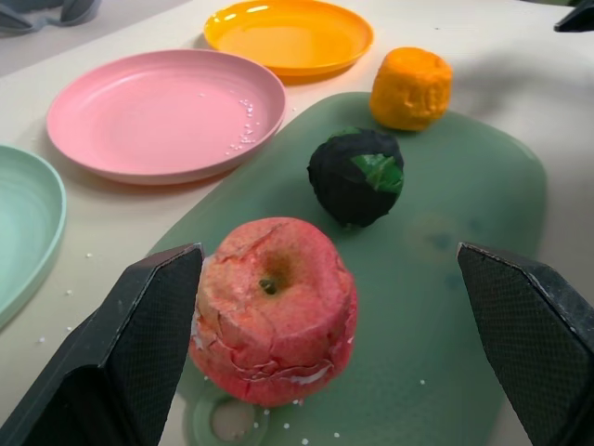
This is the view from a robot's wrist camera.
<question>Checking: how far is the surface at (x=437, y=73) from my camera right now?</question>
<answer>about 0.284 m</answer>
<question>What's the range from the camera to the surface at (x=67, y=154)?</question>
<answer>about 0.259 m</answer>
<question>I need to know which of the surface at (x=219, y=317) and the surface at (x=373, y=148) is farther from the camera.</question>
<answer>the surface at (x=373, y=148)</answer>
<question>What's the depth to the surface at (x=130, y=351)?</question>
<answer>about 0.063 m</answer>
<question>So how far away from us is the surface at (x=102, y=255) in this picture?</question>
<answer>about 0.228 m</answer>
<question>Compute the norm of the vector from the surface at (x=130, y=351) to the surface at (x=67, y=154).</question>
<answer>about 0.249 m</answer>
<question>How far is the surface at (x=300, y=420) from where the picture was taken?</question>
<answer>about 0.164 m</answer>
